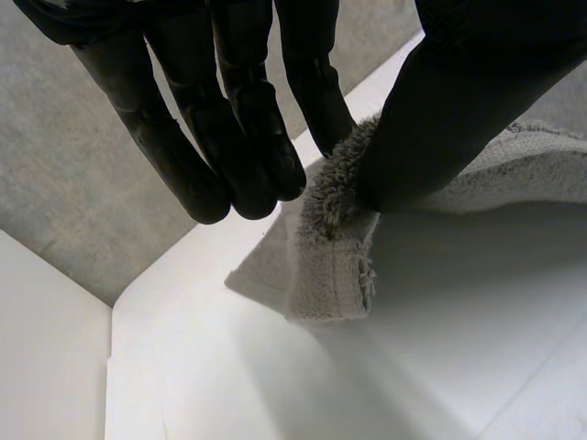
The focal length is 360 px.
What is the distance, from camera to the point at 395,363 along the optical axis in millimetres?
248

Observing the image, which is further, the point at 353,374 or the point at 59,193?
the point at 59,193

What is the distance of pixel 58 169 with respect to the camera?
0.551 metres

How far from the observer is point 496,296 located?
23.2 centimetres

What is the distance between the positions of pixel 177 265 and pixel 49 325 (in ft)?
0.623

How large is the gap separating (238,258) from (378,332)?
255 mm

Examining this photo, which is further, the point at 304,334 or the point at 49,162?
the point at 49,162

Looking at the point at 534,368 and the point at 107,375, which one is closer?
the point at 534,368

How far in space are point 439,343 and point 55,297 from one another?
52.5 cm

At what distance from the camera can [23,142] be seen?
1.709 ft

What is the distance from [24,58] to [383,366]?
0.592 m

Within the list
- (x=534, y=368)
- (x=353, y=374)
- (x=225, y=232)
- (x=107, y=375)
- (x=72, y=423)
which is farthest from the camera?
(x=225, y=232)

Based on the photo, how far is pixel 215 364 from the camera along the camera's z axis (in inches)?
14.15

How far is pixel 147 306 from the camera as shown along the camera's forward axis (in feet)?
1.781

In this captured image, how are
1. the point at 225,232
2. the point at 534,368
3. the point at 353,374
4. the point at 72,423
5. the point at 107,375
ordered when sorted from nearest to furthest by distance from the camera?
the point at 534,368 → the point at 353,374 → the point at 72,423 → the point at 107,375 → the point at 225,232

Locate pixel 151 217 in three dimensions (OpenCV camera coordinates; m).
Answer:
(-0.252, -0.009, 0.636)

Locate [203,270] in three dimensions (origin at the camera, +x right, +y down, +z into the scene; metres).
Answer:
(-0.132, 0.069, 0.520)

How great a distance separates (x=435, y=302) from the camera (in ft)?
0.845

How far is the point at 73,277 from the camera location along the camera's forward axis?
1.996ft

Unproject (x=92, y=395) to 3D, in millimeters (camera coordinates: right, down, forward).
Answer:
(-237, 203, 418)

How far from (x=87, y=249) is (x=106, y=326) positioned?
0.451ft

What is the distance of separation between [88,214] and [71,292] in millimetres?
128

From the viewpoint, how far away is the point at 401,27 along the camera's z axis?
70.7 centimetres
